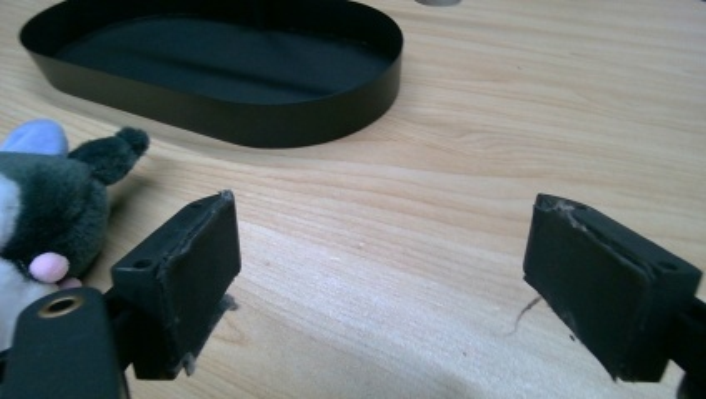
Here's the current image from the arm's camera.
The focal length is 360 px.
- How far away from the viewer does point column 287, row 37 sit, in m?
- Roughly 0.308 metres from the viewpoint.
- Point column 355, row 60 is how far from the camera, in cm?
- Estimated at 27.6 centimetres.
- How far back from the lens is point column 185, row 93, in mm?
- 200 millimetres from the camera.
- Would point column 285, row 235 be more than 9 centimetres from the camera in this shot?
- Yes
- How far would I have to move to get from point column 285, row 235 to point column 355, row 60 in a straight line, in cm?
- My estimate is 16.8 centimetres.
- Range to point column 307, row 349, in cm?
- Close to 13.0 centimetres.
